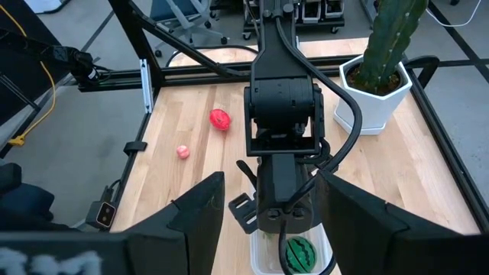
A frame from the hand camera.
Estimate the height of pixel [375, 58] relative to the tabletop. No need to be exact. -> 19 cm.
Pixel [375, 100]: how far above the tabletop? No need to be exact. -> 13 cm.
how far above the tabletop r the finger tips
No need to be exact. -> 40 cm.
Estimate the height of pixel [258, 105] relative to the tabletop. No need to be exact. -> 32 cm.
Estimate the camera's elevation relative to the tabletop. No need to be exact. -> 50 cm.
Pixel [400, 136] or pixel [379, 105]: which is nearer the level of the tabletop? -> Pixel [400, 136].
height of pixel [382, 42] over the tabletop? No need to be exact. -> 22 cm.
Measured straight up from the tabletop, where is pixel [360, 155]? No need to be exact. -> 0 cm.
